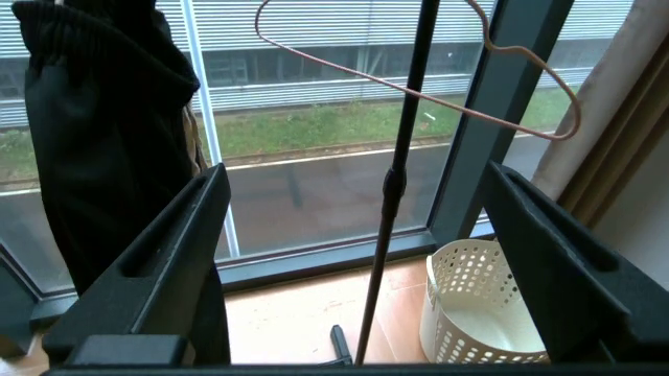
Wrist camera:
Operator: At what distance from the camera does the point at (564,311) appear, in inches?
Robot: Its depth is about 5.0 inches.
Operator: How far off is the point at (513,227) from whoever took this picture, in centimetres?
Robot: About 16.4 centimetres.
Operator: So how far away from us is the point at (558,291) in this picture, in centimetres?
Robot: About 13.0 centimetres from the camera.
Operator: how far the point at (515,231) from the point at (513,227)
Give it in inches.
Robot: My estimate is 0.1 inches.
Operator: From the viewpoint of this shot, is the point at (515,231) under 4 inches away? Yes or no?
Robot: No.
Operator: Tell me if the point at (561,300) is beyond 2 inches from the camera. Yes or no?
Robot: Yes.
